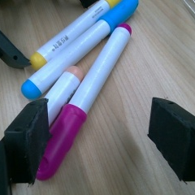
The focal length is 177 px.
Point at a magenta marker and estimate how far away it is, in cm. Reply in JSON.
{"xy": [87, 97], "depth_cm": 11.7}
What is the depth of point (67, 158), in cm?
11.3
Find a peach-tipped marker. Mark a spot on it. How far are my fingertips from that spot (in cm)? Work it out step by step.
Where the fingertips would meet: at (98, 107), depth ≈ 11.2 cm
Peach-tipped marker: at (64, 92), depth ≈ 12.0 cm
Forward = object depth − fingertip depth = 12.0 − 11.2 = 0.8 cm
Right of the fingertips ≈ -2.2 cm
Down from the fingertips ≈ -1.0 cm
Total distance = √(forward² + right² + down²) = √(0.8² + (-2.2)² + (-1.0)²) = 2.5 cm
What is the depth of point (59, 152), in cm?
10.2
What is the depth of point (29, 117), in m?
0.071
